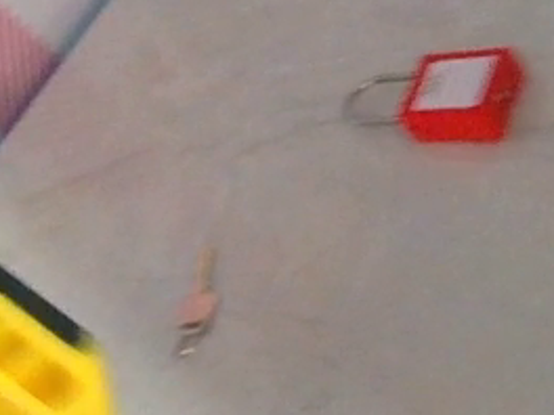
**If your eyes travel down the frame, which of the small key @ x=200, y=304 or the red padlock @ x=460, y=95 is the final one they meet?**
the small key

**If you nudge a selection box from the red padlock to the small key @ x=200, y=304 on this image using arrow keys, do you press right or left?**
left

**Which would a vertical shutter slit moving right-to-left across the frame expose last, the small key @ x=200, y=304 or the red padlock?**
the small key

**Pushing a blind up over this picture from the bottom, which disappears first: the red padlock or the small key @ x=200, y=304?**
the small key

